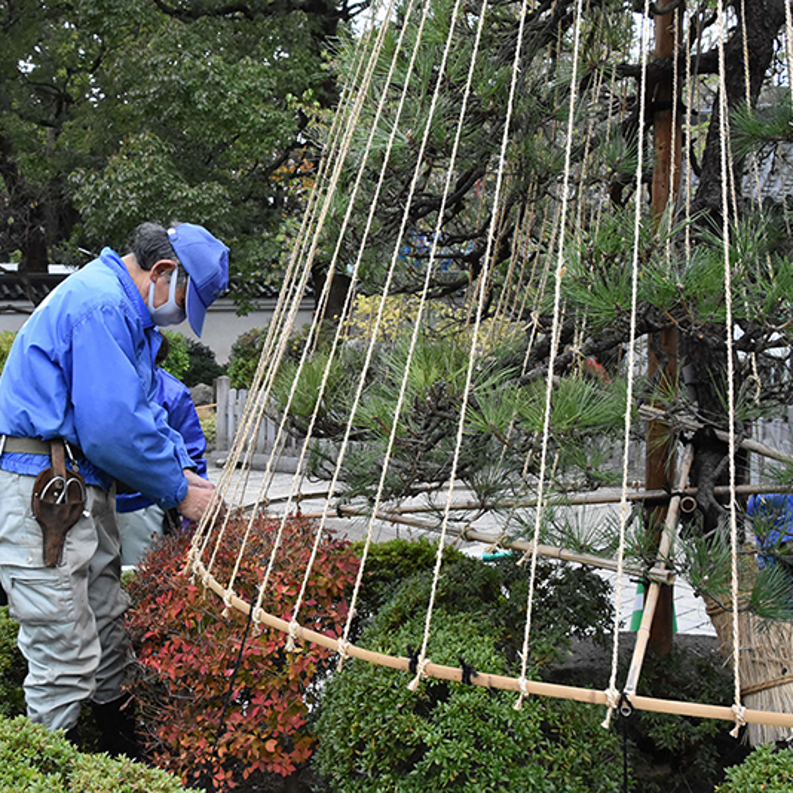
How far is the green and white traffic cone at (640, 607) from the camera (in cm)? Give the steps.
Endpoints: (637, 581), (637, 631)
True size ≈ 19.5 cm
Size in the image = 631 - 581 = 50 px
Focal length ≈ 950 px
Depth = focal length * true size / size in the image = 950 * 19.5 / 50 = 370.5 cm
